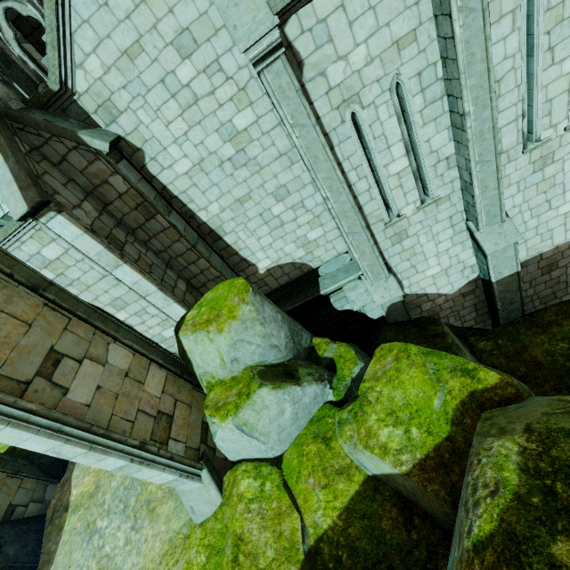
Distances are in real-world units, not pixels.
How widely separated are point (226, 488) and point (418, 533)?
344cm

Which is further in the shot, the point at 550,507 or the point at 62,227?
the point at 62,227

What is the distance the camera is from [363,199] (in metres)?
7.09

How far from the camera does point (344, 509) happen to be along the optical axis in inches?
183

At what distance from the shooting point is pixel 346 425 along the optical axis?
5.23 metres

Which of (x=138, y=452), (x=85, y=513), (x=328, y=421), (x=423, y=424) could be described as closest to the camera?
(x=423, y=424)

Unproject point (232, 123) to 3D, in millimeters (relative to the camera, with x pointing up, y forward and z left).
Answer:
(3744, 6602, 1207)

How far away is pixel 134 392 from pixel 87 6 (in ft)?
23.0

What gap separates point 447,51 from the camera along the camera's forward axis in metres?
5.11

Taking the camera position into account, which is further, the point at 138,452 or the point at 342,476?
the point at 342,476

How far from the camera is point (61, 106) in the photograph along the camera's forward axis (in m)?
6.05

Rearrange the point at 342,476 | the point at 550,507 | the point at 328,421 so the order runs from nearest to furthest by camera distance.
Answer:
the point at 550,507 < the point at 342,476 < the point at 328,421

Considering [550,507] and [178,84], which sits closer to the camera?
[550,507]

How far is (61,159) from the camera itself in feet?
19.9

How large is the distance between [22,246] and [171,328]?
13.2 feet

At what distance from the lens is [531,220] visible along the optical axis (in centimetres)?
790

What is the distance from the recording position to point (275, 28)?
424 centimetres

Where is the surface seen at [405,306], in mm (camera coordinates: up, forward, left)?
(-647, 8453, -3579)

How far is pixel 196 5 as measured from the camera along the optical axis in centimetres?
530

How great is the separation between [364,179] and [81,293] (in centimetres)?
780

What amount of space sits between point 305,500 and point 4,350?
511cm

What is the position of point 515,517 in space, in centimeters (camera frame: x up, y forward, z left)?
(-211, 259, -209)

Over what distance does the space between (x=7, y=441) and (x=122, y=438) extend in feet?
4.46
